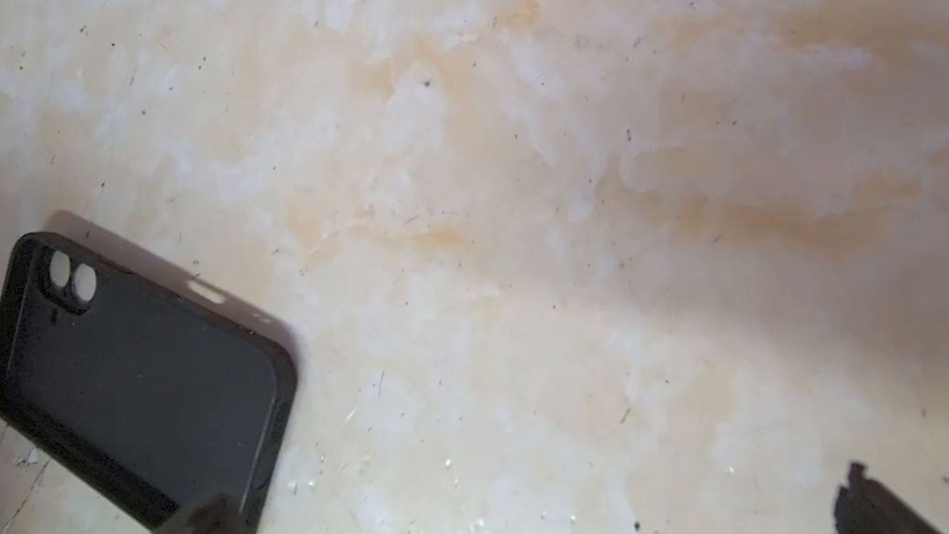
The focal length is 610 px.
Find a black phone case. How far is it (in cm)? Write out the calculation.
Location: (73, 351)
Edges: (87, 482), (181, 296)
Size in the image = sqrt((181 - 87)**2 + (482 - 296)**2) = 208 px
Actual size ~ 8.1 cm
Depth = focal length * actual size / size in the image = 610 * 8.1 / 208 = 23.8 cm
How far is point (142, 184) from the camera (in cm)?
25.1
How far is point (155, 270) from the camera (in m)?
0.24
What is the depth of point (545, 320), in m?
0.18
